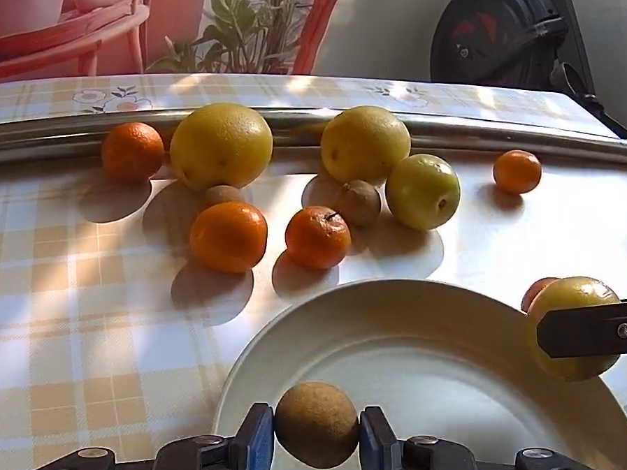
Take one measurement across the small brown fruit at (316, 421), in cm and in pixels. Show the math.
Actual size ≈ 2.3 cm
Edge pixels: (316, 382), (316, 468)
Apparent size = 468 - 382 = 86 px
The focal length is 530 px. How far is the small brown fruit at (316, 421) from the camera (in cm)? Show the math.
Depth = focal length * actual size / apparent size = 530 * 2.3 / 86 = 14.2 cm
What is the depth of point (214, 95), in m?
0.404
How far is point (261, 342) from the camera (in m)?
0.205
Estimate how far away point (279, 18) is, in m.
0.879
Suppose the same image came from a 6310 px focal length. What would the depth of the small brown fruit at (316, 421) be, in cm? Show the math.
Depth = focal length * actual size / apparent size = 6310 * 2.3 / 86 = 168.8 cm
